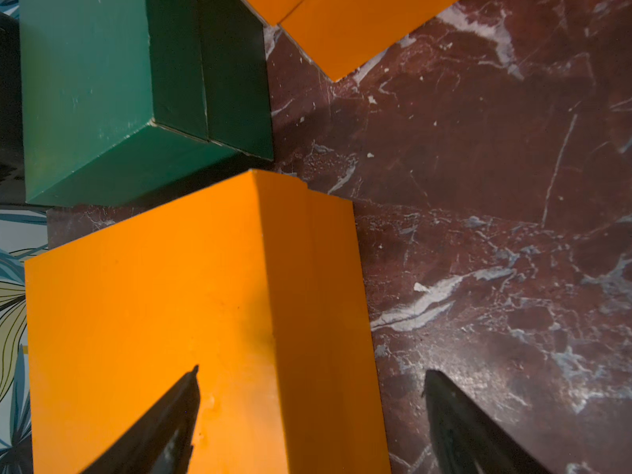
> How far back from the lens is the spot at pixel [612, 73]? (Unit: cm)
That's 14.5cm.
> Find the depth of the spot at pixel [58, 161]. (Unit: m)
0.229m.
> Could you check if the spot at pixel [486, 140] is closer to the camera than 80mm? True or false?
False.
